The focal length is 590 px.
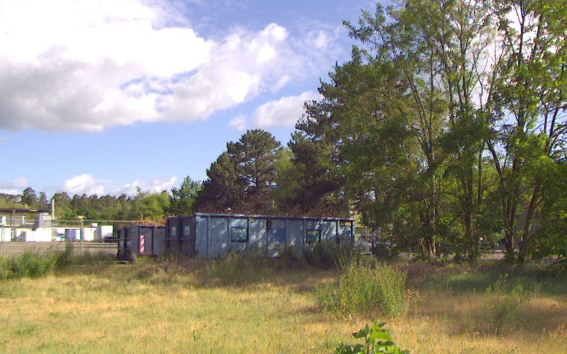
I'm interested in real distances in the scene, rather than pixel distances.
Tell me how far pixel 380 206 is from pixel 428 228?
64.4 inches

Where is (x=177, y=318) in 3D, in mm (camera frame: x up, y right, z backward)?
(-2068, -1611, -8845)

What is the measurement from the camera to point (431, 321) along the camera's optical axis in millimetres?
8988

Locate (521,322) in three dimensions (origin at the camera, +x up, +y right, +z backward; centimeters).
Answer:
(-224, 382, -927)

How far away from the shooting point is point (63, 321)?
9059 mm

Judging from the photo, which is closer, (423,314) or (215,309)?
(423,314)

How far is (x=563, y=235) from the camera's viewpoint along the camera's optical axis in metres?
14.6

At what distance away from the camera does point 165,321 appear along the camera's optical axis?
29.5 ft

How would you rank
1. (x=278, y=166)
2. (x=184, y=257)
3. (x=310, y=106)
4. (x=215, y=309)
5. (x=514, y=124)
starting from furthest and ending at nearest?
1. (x=278, y=166)
2. (x=310, y=106)
3. (x=184, y=257)
4. (x=514, y=124)
5. (x=215, y=309)

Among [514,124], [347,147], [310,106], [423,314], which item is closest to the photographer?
[423,314]

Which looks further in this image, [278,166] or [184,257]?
[278,166]

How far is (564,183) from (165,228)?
12914mm

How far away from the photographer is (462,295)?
37.3 ft

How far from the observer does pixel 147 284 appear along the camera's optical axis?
1366 centimetres

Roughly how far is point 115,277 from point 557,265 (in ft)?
36.2

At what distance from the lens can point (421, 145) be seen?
53.4 ft

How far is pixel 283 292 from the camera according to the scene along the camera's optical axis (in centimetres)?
1196

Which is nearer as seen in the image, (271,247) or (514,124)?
(514,124)

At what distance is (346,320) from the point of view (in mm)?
9088

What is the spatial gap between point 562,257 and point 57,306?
11704 millimetres

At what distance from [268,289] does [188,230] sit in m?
6.78

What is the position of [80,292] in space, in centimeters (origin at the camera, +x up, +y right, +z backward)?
(-237, -435, -1258)

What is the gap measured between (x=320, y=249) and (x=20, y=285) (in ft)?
29.5
